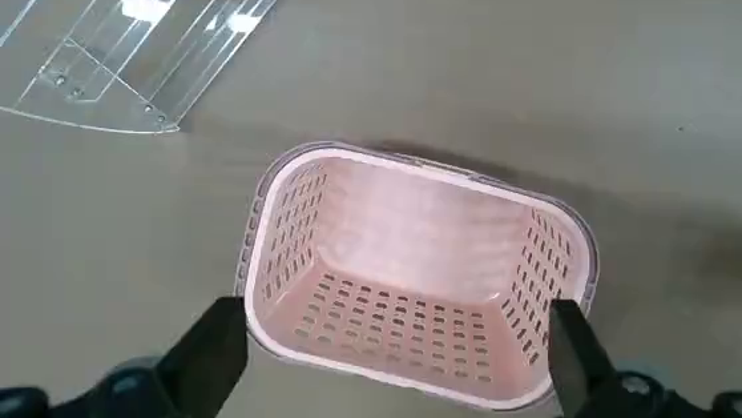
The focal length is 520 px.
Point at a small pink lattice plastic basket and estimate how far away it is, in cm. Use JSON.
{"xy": [394, 270], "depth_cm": 61.0}
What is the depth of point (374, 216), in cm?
60.4
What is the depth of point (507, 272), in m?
0.602
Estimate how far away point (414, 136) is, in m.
0.604
